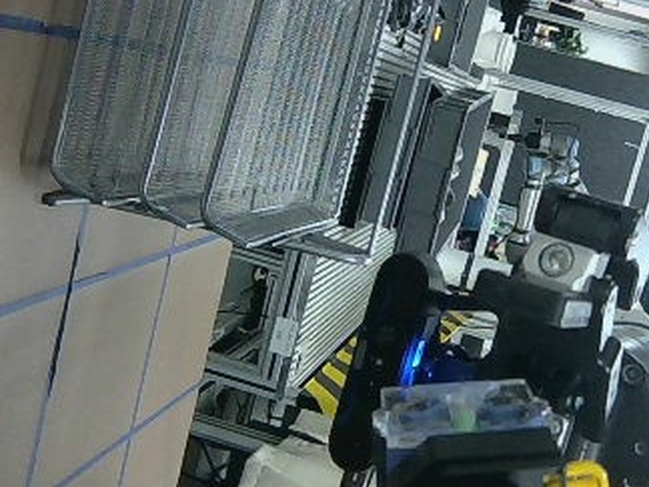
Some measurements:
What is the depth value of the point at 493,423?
0.184 meters
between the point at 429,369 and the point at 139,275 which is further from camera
the point at 139,275
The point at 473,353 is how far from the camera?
0.335 meters
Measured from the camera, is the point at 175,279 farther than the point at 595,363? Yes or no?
yes
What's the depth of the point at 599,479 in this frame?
0.232 meters
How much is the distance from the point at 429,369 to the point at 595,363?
0.110 meters
